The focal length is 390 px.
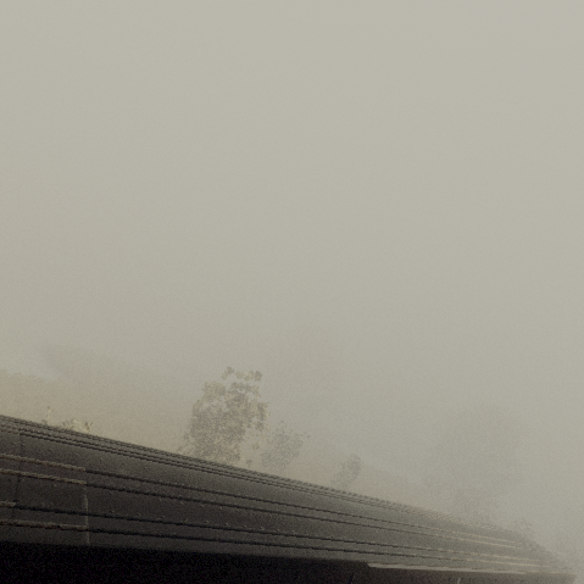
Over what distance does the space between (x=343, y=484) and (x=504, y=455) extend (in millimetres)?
24334

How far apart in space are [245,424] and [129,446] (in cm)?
1227

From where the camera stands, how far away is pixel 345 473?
1256 inches

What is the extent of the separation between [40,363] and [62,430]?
3363cm

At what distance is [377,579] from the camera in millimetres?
6902

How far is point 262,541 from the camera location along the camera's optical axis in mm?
5654

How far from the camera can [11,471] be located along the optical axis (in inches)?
183

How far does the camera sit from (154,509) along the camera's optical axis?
206 inches

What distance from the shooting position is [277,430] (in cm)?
2979

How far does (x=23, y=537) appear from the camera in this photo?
12.9 ft

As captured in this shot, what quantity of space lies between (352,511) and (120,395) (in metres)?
29.3

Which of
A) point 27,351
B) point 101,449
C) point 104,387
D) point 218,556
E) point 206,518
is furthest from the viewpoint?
point 27,351

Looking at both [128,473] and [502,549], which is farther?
[502,549]

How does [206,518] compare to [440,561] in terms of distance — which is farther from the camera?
[440,561]

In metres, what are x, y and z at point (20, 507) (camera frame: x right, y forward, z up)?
(-2.81, 4.23, -2.29)

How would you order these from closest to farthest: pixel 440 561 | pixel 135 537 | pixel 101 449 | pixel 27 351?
1. pixel 135 537
2. pixel 101 449
3. pixel 440 561
4. pixel 27 351

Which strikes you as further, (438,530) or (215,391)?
(215,391)

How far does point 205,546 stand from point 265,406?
585 inches
